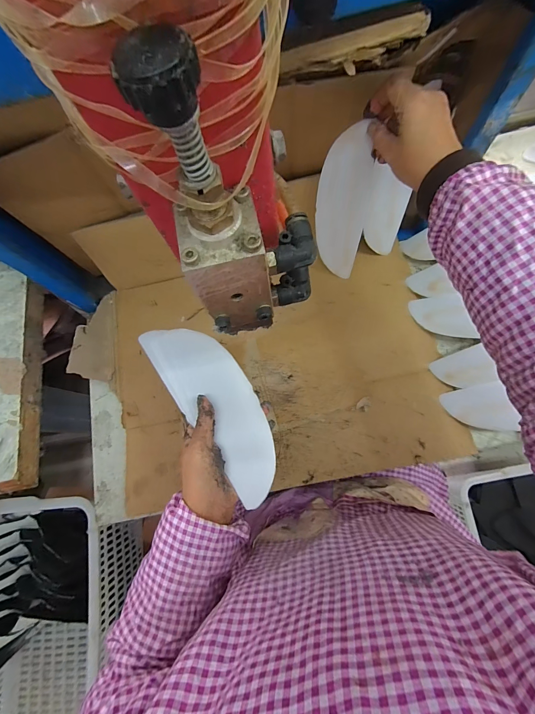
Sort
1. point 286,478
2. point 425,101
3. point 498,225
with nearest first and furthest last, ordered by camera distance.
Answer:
1. point 498,225
2. point 425,101
3. point 286,478

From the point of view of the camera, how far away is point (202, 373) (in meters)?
0.351

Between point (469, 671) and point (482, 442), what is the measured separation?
0.362m

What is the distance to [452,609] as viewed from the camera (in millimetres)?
199

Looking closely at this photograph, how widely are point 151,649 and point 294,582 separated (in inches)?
6.17

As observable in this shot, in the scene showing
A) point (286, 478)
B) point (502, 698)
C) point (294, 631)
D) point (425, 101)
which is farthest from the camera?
point (286, 478)

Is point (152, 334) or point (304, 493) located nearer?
point (152, 334)

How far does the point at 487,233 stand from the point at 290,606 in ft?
1.140

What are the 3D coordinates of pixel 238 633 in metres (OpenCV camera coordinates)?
(-0.023, 0.220, 0.236)

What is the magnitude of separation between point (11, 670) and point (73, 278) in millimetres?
935

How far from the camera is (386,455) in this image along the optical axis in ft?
1.417

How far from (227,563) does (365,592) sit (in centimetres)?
15.4

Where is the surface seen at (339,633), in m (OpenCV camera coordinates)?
(0.047, 0.180, 0.193)

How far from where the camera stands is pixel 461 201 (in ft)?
0.845

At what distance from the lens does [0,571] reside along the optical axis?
0.608 m

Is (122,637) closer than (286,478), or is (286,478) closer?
(122,637)

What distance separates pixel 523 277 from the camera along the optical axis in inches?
9.13

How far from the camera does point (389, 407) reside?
459mm

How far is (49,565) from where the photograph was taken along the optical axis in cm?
57.7

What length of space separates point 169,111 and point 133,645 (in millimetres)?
417

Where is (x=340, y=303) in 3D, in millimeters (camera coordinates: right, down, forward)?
(123, -90, 501)

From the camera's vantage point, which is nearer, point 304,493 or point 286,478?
point 286,478

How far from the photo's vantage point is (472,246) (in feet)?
0.850
